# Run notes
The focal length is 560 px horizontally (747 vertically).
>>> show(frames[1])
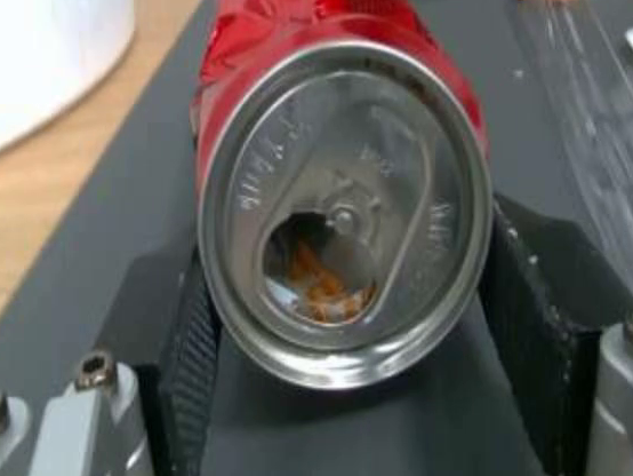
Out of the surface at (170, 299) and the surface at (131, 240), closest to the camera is the surface at (170, 299).
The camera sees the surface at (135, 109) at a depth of 24 cm.
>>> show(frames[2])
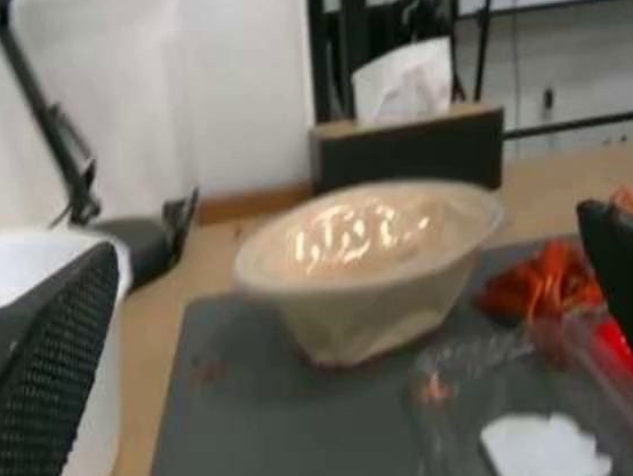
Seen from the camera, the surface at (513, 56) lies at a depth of 284 cm.
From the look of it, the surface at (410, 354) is 42 cm from the camera.
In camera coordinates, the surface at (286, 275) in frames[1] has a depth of 11 cm.
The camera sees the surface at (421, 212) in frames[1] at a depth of 11 cm.
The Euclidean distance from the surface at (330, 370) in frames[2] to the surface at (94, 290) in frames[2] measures 32 cm.
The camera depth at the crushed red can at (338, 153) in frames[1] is 10 cm.
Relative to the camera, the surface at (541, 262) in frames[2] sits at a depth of 44 cm.
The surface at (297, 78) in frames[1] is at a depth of 10 cm.
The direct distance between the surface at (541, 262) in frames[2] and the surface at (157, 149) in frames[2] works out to 50 cm.
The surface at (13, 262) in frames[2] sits 41 cm from the camera.
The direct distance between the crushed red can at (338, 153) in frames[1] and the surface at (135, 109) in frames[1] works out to 17 cm.
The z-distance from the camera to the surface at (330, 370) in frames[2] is 41 cm.
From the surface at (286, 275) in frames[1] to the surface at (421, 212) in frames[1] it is 3 cm.
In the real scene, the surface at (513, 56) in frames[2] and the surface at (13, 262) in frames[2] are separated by 281 cm, point to point.
